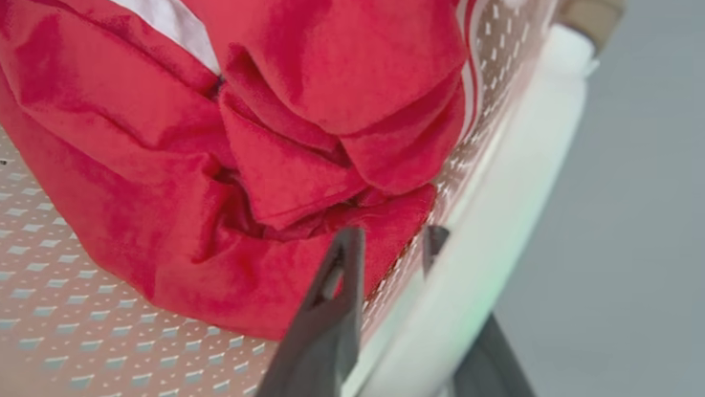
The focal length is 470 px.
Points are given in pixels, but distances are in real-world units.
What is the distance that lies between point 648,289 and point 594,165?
93 mm

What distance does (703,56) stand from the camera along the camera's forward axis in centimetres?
30.8

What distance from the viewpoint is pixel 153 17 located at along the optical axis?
23.5cm

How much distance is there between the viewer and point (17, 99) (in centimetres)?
24.2

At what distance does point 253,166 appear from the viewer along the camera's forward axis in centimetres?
21.5

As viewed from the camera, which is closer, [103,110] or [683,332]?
[103,110]

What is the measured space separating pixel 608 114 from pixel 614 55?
0.041 metres

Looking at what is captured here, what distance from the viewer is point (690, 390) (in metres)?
0.299

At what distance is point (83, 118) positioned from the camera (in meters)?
0.237

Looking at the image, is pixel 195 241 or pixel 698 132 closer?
pixel 195 241

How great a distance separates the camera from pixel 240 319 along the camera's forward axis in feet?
0.721

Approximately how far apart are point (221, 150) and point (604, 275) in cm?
26.3

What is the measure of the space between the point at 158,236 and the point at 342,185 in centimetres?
9.3

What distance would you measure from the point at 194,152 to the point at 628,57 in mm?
292

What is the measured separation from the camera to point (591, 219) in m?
0.317

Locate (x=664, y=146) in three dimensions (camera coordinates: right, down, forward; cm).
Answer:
(21.6, -3.6, 31.1)

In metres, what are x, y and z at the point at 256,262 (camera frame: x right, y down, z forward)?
(-0.045, 0.030, 0.224)

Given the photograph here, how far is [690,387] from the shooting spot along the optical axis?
0.299 m

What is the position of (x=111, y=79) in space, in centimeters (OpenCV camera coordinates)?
(-11.6, -5.7, 23.4)

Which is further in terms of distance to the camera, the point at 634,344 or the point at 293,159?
the point at 634,344

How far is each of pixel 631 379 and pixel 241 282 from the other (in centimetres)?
27.3
